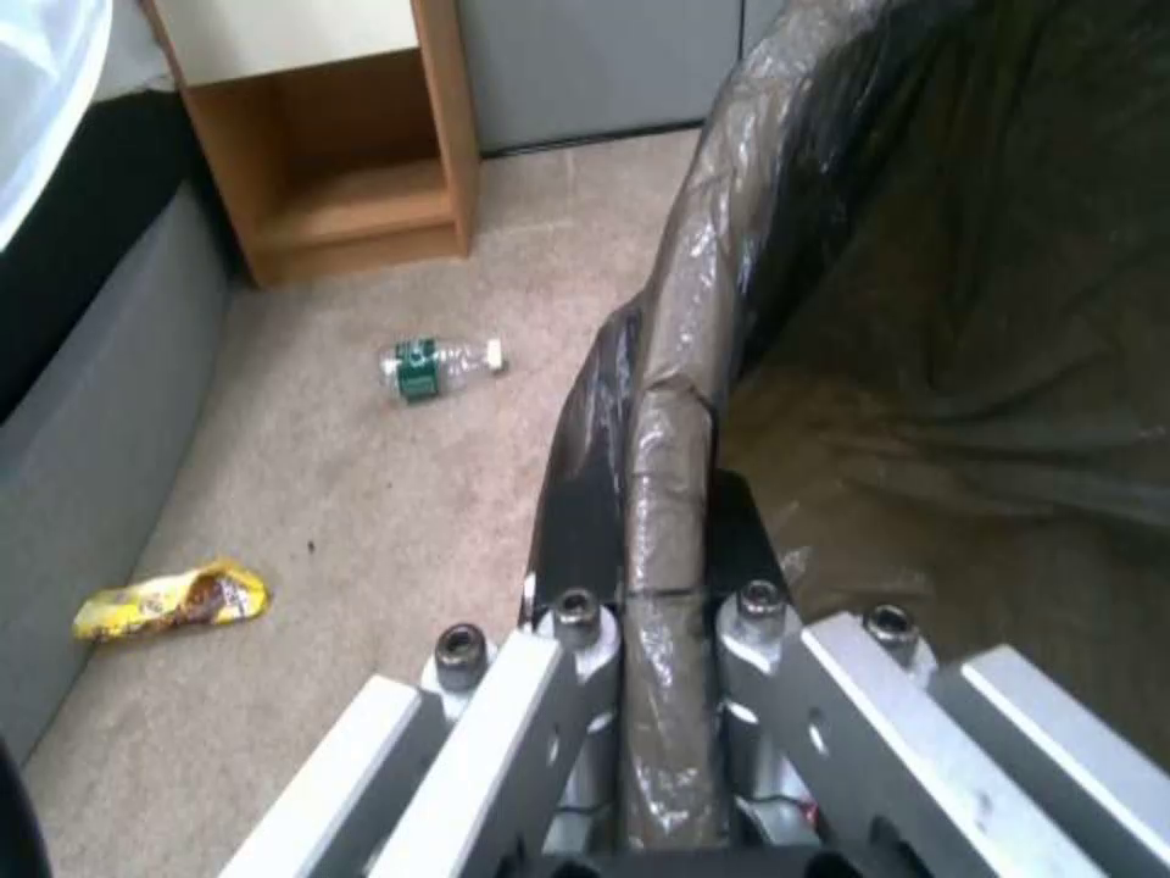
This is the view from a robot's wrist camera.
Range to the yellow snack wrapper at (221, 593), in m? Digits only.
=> 0.672
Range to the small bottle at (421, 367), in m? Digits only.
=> 0.833
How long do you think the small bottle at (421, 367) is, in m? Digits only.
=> 0.166
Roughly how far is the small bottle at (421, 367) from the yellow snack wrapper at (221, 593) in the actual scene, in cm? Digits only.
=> 31.7
